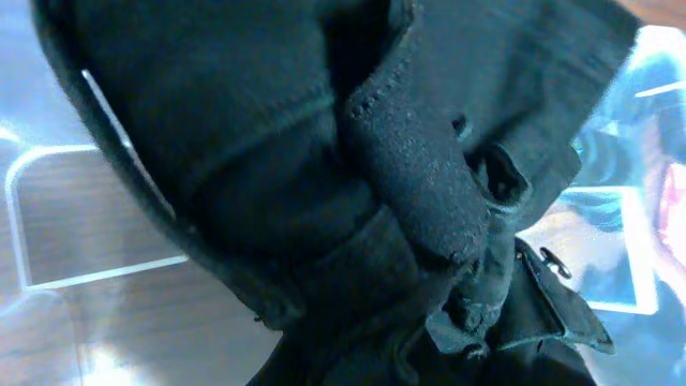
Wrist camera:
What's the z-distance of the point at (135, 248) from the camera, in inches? It's roughly 7.5 inches from the lens.
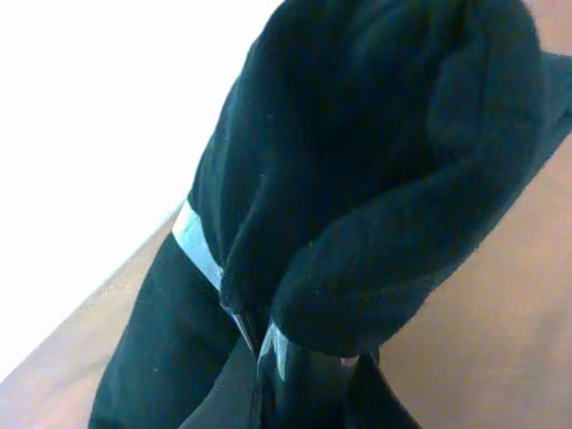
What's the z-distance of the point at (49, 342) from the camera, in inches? It's roughly 11.8 inches from the lens.
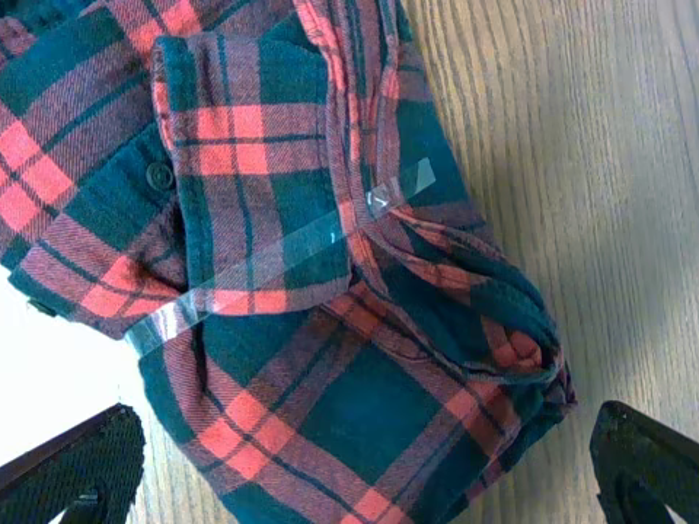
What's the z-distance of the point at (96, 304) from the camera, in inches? It's roughly 6.9 inches from the lens.
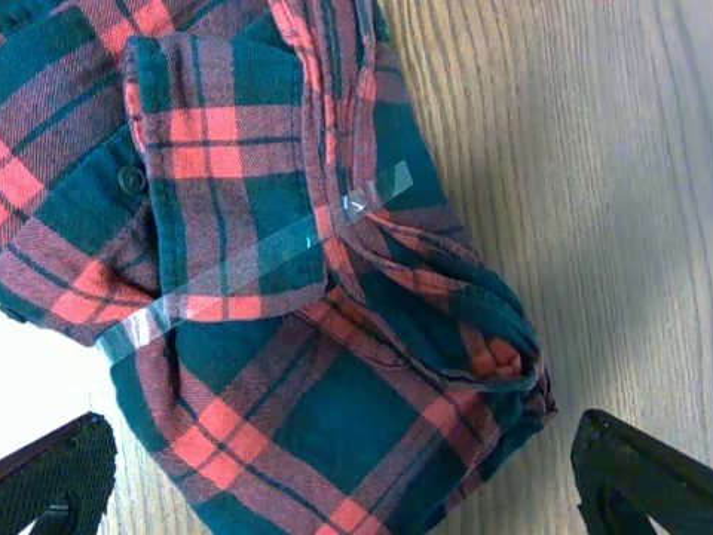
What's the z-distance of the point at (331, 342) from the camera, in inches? It's roughly 8.0 inches from the lens.
